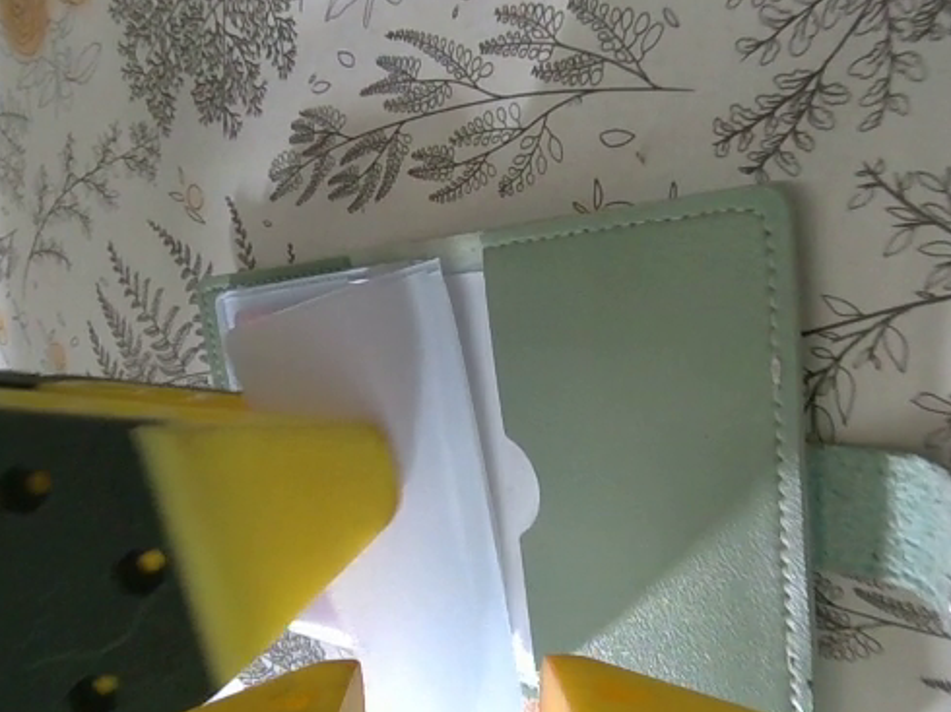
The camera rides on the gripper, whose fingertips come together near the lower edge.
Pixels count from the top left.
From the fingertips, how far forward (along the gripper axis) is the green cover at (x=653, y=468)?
Estimated 47 mm.

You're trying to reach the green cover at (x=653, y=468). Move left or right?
Right for the green cover at (x=653, y=468).

